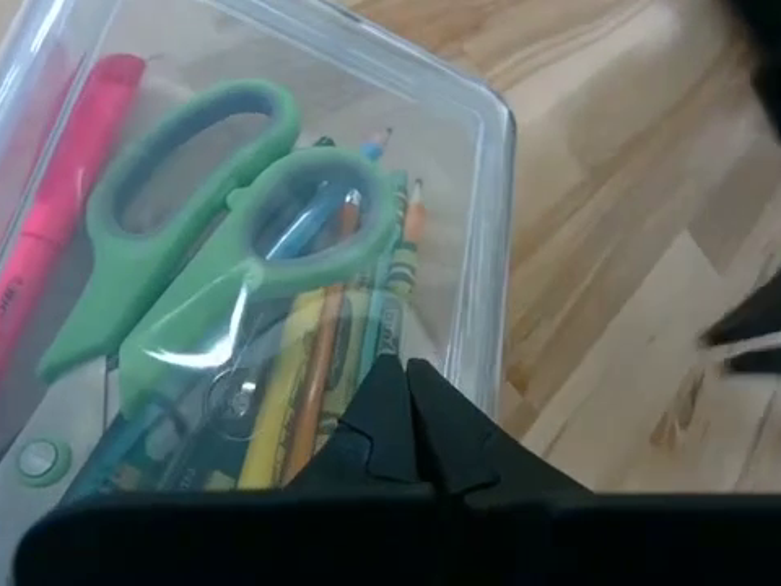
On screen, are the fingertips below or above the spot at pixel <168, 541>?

The fingertips appear above the spot at pixel <168, 541> in the frame.

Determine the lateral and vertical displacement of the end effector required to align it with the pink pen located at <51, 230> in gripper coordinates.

It's 3.1 in left and 1.2 in up in the gripper's frame.

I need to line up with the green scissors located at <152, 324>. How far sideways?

2.1 in left, more or less.

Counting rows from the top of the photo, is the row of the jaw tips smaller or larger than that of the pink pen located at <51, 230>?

The row number is larger for the jaw tips.

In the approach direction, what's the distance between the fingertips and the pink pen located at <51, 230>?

The pink pen located at <51, 230>: 0.6 in.

